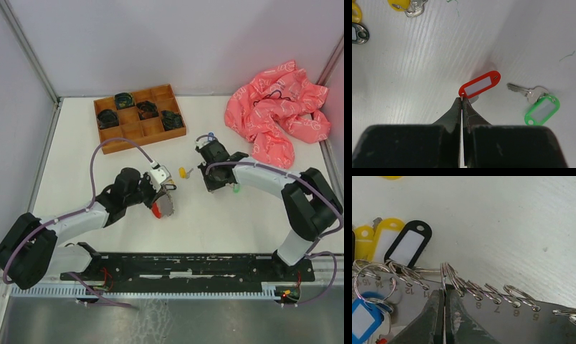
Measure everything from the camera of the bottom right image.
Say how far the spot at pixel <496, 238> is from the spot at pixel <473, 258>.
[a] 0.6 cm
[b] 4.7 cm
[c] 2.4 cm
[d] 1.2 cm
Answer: [c]
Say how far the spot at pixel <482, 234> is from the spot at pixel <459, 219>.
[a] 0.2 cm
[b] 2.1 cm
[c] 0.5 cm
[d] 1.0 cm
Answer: [b]
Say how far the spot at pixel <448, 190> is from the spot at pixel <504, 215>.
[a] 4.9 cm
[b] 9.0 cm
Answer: [a]
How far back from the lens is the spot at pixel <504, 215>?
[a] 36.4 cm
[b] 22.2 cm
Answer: [b]
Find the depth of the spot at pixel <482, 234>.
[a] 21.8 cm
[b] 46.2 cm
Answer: [a]
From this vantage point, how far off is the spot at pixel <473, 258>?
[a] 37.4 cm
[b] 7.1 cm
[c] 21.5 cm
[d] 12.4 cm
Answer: [c]
